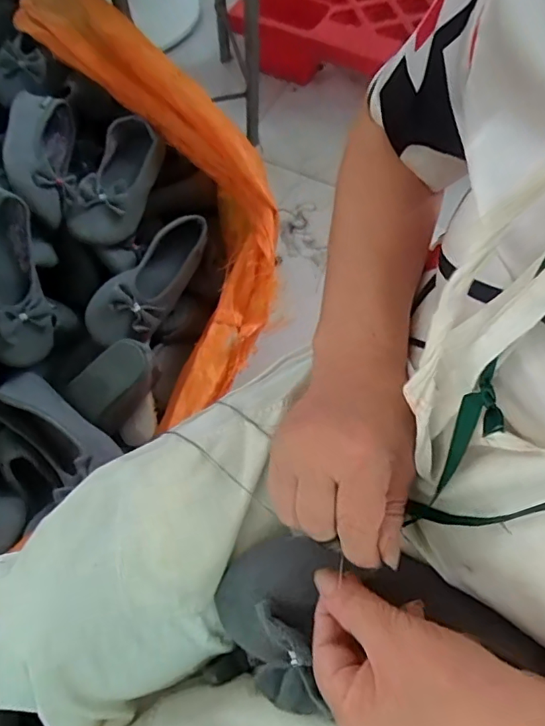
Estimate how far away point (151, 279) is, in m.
0.676
